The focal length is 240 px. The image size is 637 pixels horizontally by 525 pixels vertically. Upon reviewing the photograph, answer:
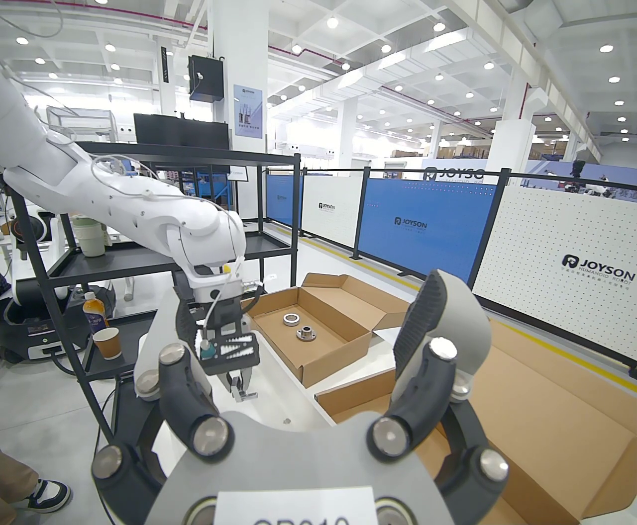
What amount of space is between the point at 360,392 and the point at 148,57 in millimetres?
5964

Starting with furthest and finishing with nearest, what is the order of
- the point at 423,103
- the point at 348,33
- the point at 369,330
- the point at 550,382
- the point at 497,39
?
the point at 423,103 → the point at 348,33 → the point at 497,39 → the point at 369,330 → the point at 550,382

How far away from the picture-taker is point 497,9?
2.29 m

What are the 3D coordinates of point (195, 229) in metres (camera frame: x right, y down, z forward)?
(-0.171, -0.038, 0.348)

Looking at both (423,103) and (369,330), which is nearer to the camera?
(369,330)

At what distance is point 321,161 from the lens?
230.13 inches

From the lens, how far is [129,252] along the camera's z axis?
2.834ft

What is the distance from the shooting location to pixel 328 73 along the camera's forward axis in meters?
4.53

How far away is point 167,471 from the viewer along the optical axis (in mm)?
315

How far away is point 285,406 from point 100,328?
804 mm

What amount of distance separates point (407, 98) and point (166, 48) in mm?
4690

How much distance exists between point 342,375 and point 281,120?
6.44m

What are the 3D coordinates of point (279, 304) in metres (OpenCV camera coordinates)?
(-0.105, 0.155, 0.762)

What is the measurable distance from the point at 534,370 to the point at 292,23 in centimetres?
460.4

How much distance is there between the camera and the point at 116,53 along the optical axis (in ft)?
12.37

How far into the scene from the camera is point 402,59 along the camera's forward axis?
3480 mm

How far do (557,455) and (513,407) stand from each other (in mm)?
78

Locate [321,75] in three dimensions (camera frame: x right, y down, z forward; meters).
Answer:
(0.185, -3.461, 4.456)

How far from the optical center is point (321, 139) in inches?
234.66

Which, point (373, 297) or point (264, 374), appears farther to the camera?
point (373, 297)

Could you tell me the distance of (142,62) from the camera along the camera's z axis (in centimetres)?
399.5

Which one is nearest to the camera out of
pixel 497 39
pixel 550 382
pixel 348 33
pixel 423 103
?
pixel 550 382

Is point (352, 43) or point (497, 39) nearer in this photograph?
point (497, 39)
